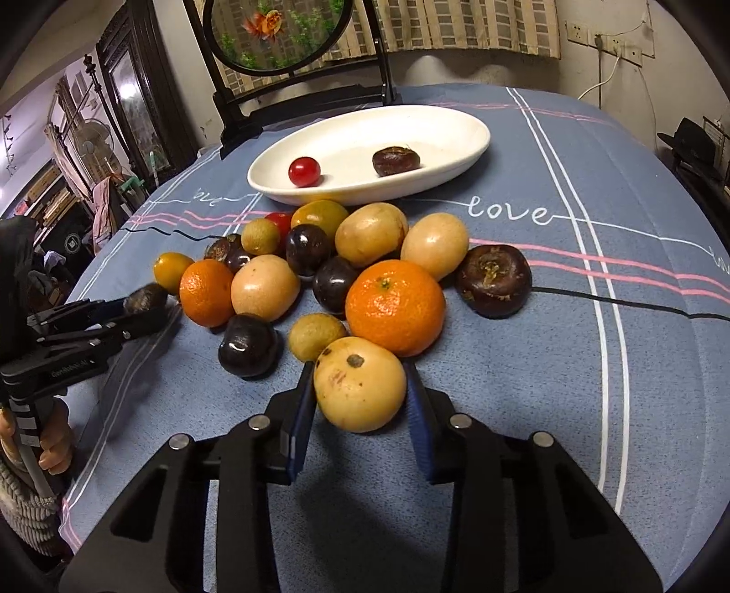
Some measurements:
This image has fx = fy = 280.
### distance from camera to the cherry tomato at (304, 172)? No need to be exact.
Around 240 millimetres.

### Distance of the dark fruit at (395, 161) from the lens? No need to be exact.
Maybe 216 millimetres.

### Which of the pale yellow spotted fruit at (360, 397) and the black stand at (304, 108) is at the greater distance from the camera?
the black stand

### Which is closest to the camera between the blue striped tablecloth at (570, 365) and point (224, 492)?
The closer one is point (224, 492).

